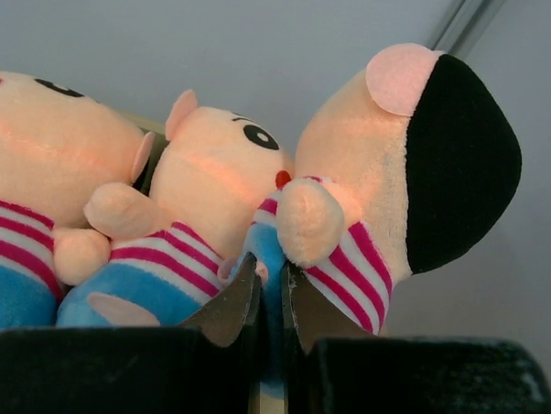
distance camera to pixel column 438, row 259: 16cm
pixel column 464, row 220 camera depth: 15cm
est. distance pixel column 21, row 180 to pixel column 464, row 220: 19cm
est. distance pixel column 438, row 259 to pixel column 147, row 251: 13cm
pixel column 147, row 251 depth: 17cm
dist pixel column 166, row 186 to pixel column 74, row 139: 5cm
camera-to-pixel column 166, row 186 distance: 19cm
